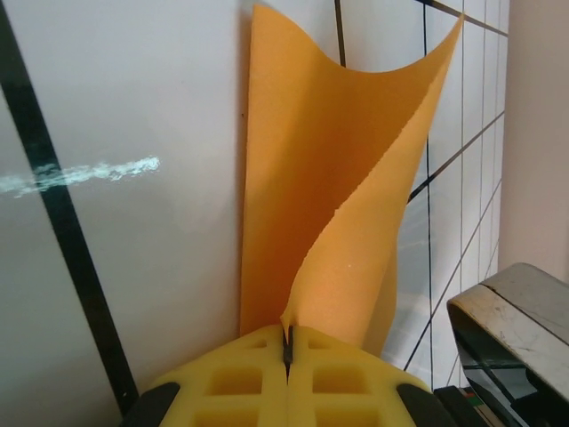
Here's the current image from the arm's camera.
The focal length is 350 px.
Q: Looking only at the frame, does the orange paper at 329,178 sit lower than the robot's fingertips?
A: No.
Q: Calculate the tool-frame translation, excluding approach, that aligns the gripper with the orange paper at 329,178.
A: Right by 1.4 centimetres and up by 3.0 centimetres.
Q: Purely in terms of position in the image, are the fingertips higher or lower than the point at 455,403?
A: Higher.
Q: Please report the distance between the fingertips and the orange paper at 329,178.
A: 5.6 centimetres.
